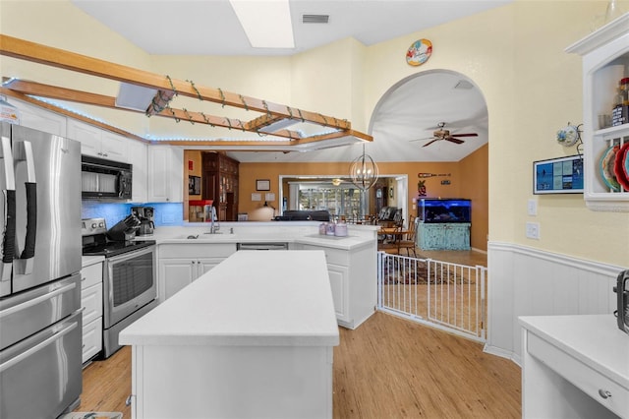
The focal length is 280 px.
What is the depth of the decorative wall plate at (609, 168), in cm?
122.4
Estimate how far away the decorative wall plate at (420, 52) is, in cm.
276.4
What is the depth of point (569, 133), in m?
1.822
